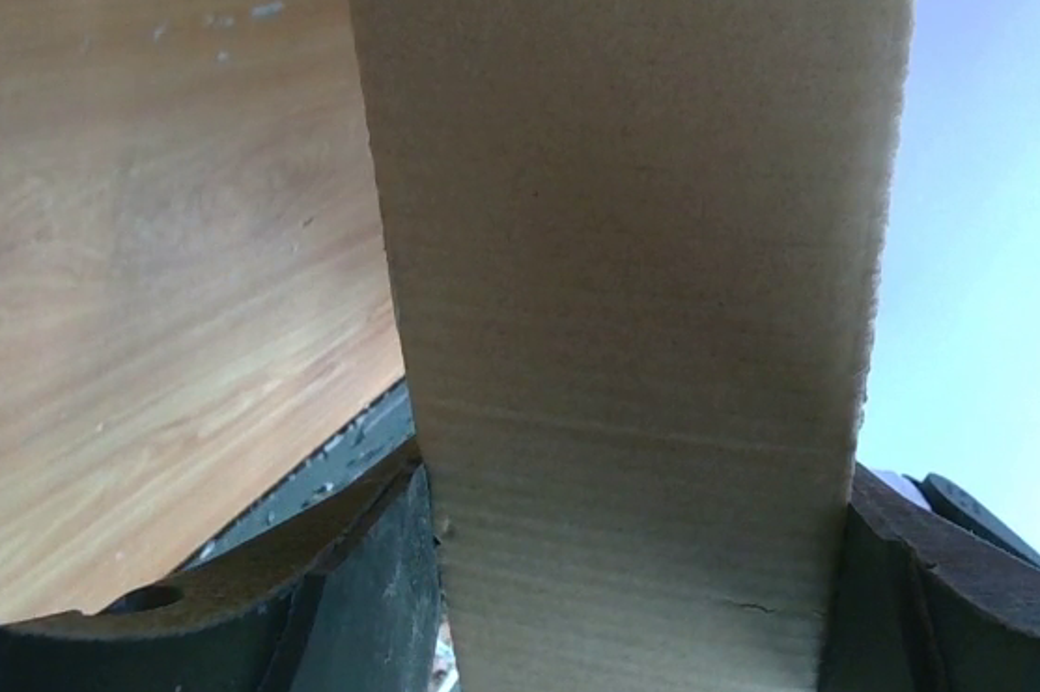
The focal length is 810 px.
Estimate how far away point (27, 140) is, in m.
0.128
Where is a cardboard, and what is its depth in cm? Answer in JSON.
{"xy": [632, 43], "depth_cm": 7.6}
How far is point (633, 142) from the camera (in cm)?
8.1
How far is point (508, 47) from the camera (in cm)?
7.8
